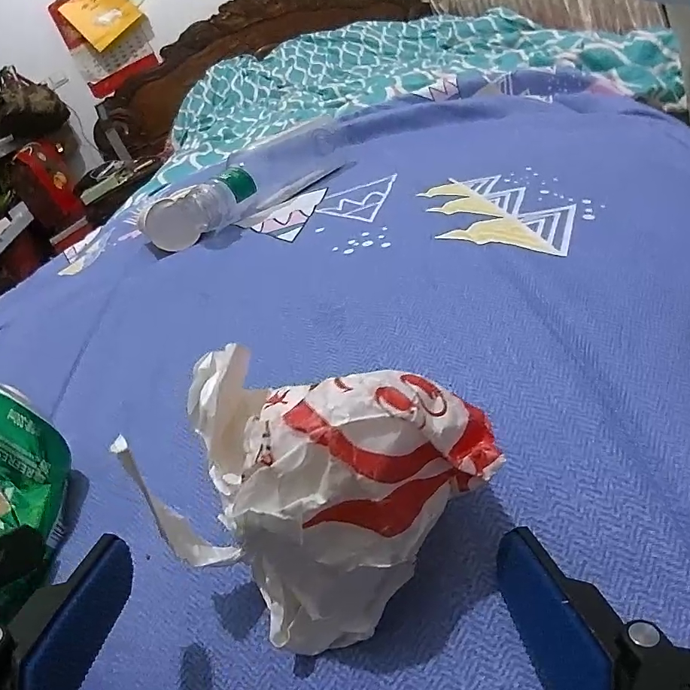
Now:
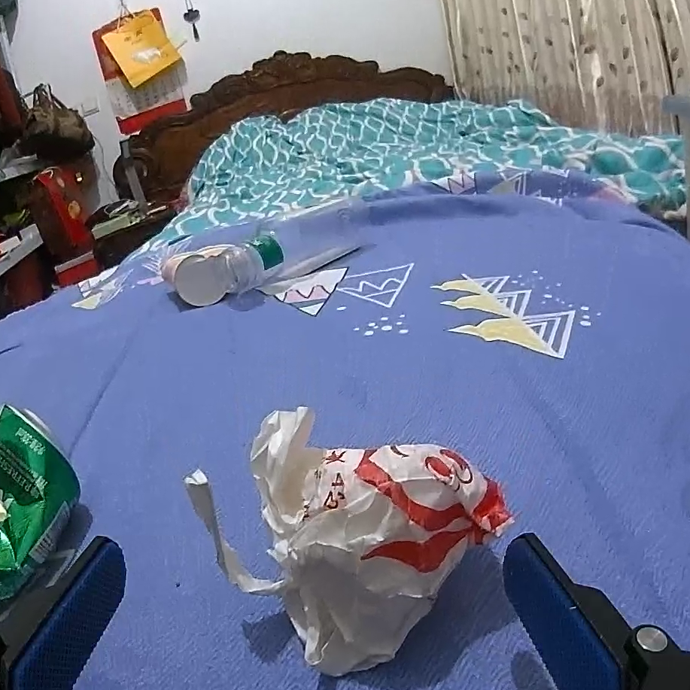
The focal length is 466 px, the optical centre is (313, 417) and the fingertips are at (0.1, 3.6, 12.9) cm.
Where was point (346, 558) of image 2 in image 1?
[285, 526]
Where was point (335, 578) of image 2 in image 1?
[283, 548]
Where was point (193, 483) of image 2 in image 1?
[115, 451]
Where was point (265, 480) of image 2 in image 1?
[203, 435]
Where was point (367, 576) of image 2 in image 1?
[315, 546]
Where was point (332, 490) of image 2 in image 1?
[262, 442]
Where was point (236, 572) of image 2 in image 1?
[189, 543]
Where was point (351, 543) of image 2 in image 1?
[287, 509]
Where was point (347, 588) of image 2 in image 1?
[300, 560]
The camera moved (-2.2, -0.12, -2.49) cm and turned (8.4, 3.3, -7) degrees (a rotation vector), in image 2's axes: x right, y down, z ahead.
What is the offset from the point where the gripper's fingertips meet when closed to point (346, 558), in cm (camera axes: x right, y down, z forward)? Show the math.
In image 1: (285, 526)
Lens distortion: small
Without the rotation = (285, 526) rotated by (-8.4, -3.3, 7) degrees = (238, 596)
Disparity in x = 238 - 346 = -108 px
Pixels from centre = 238 - 313 = -75 px
Depth = (focal length * move right - pixels from centre * move ahead) / disparity = (466 * (-2.2) - (-75) * (-2.49)) / (-108) = (-1025.2 - 186.75) / (-108) = -1211.95 / (-108) = 11.2 cm
Right of the camera = (x - centre x) * depth / focal length = (346 - 313) * 11.2 / 466 = 0.8 cm
Down from the camera = (y - centre y) * depth / focal length = (558 - 417) * 11.2 / 466 = 3.4 cm
Offset = (right, down, depth) - fingertips = (0.8, 3.4, 11.2) - (0.1, 3.6, 12.9) = (0.7, -0.2, -1.7) cm
If I closed now, would that point be between the fingertips? yes
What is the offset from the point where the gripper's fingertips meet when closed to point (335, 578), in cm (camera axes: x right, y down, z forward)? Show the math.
In image 1: (283, 548)
Lens distortion: small
Without the rotation = (283, 548) rotated by (-8.4, -3.3, 7) degrees = (232, 620)
Disparity in x = 232 - 335 = -103 px
Pixels from centre = 232 - 313 = -81 px
Depth = (focal length * move right - pixels from centre * move ahead) / disparity = (466 * (-2.2) - (-81) * (-2.49)) / (-103) = (-1025.2 - 201.69) / (-103) = -1226.89 / (-103) = 11.9 cm
Right of the camera ≈ 0.6 cm
Down from the camera ≈ 4.3 cm
Offset = (right, down, depth) - fingertips = (0.6, 4.3, 11.9) - (0.1, 3.6, 12.9) = (0.5, 0.7, -1.0) cm
If I closed now, would that point be between the fingertips? yes
